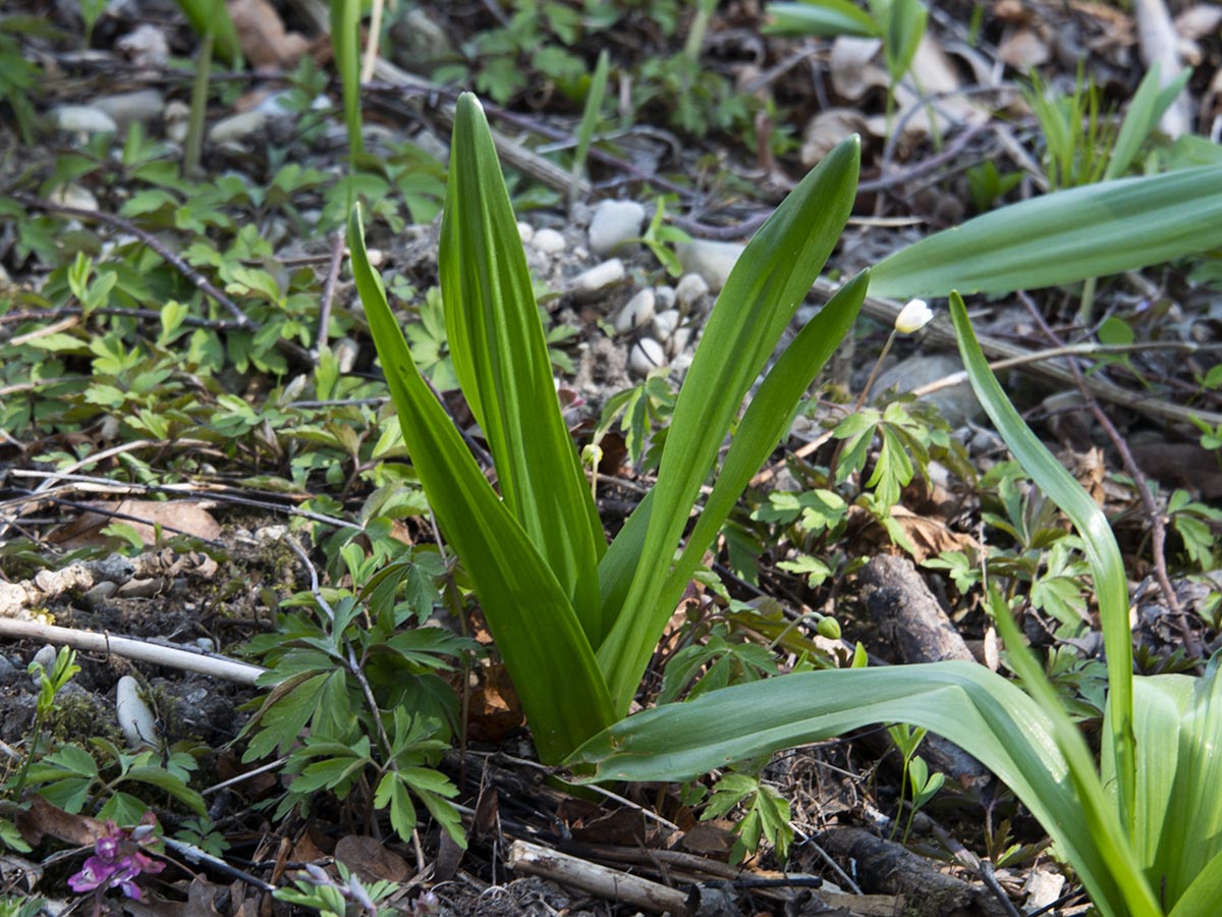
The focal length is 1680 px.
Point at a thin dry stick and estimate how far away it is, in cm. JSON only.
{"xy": [1139, 482], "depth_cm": 77.2}
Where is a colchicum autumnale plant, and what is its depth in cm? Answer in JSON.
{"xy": [540, 476], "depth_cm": 58.8}
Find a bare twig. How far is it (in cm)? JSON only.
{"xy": [149, 243], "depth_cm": 87.0}
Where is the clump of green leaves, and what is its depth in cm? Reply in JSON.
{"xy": [363, 692], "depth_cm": 59.7}
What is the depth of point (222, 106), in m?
1.116
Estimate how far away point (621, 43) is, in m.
1.218
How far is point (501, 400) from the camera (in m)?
0.586
